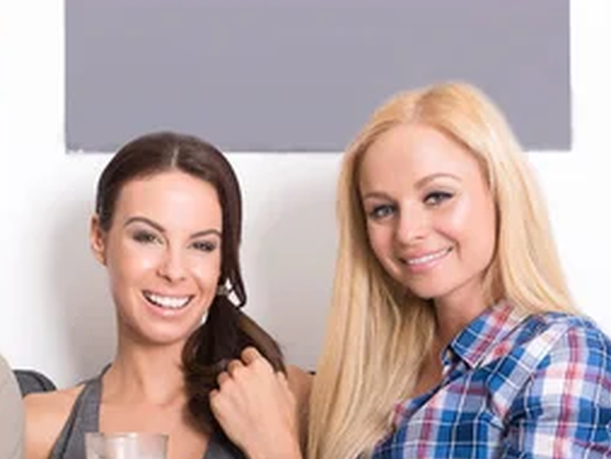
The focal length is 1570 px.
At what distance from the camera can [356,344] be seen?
7.12ft

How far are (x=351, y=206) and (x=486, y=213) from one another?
0.20 m

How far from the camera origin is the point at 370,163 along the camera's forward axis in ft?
7.10

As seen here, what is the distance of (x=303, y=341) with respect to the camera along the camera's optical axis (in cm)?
266

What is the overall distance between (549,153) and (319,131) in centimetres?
39

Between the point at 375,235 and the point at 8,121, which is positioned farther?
the point at 8,121

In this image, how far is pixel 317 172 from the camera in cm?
264

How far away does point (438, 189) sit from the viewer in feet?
6.89

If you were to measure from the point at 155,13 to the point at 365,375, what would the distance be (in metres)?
0.78

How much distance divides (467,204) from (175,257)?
1.40 ft

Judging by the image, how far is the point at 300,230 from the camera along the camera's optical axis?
265 centimetres

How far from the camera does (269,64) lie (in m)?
2.64

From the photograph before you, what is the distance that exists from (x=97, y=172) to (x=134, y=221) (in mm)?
337

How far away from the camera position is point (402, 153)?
212cm

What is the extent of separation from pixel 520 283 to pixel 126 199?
23.1 inches

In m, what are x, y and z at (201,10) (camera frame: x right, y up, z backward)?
(-0.17, 0.36, -2.62)

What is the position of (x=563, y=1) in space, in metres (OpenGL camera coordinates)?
(0.43, 0.38, -2.72)

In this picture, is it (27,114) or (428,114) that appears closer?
(428,114)

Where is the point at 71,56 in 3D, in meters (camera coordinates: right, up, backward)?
(-0.38, 0.28, -2.57)

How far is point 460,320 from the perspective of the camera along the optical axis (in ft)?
7.08

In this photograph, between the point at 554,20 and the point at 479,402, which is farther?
the point at 554,20
